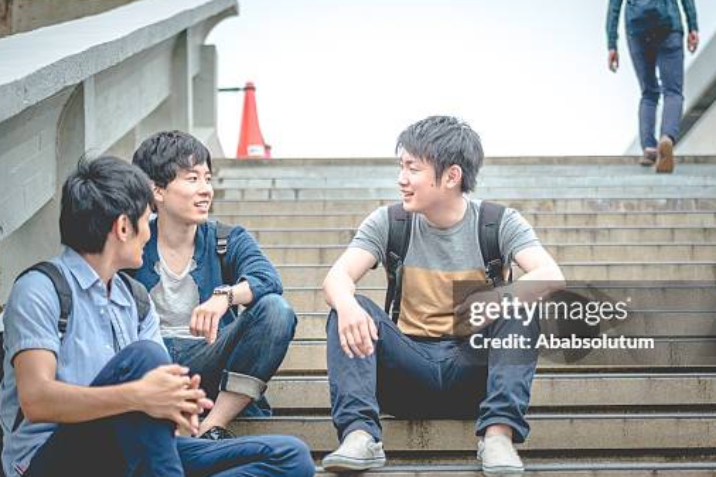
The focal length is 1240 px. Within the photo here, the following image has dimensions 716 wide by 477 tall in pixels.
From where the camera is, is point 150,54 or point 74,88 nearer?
point 74,88

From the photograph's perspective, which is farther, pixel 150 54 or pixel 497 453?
pixel 150 54

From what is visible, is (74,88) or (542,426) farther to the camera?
(74,88)

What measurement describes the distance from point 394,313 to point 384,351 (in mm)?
302

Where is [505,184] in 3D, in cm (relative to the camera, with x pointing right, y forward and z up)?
(94, 789, 34)

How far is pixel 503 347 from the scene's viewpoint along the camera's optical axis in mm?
3687

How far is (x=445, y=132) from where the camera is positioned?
404 cm

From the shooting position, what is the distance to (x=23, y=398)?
2.91 meters

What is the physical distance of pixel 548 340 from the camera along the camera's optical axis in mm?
4616

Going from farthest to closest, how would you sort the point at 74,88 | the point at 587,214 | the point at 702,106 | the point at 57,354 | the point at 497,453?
the point at 702,106 → the point at 587,214 → the point at 74,88 → the point at 497,453 → the point at 57,354

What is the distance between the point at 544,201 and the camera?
703cm

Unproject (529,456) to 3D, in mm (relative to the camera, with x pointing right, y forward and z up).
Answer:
(548, 3959, -694)

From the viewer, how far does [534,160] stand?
8815 millimetres

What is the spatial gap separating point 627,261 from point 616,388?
1.89 meters

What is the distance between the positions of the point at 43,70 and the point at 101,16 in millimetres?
2464

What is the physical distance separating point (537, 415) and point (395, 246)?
2.35 ft

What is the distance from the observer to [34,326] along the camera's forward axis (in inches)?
115

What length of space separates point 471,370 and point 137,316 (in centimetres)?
111

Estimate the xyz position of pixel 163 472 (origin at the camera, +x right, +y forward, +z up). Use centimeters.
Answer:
(-45, 288, -54)

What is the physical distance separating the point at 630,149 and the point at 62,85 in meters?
21.6

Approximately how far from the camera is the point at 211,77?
882cm

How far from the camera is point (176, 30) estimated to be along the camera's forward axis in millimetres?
7265

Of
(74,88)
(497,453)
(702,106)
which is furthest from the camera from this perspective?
(702,106)
